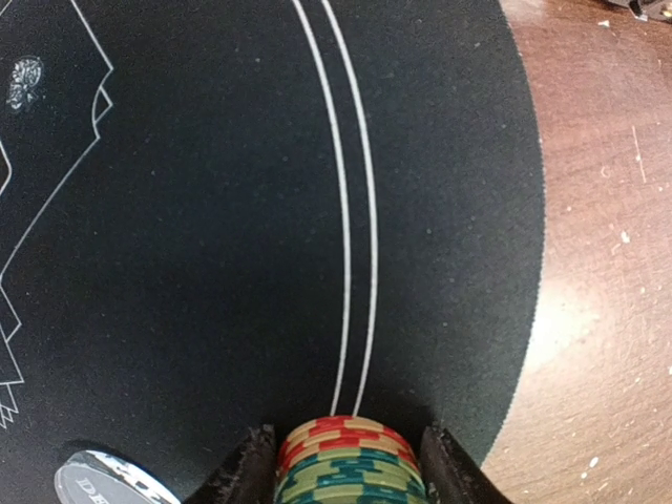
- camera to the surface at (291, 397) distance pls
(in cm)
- Approximately 9.1 cm
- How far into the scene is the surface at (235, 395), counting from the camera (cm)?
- Approximately 9.0 cm
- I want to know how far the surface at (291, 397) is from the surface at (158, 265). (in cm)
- Approximately 5.0 cm
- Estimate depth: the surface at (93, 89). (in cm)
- Approximately 7.4 cm
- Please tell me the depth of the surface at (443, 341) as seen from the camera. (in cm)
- Approximately 8.9 cm
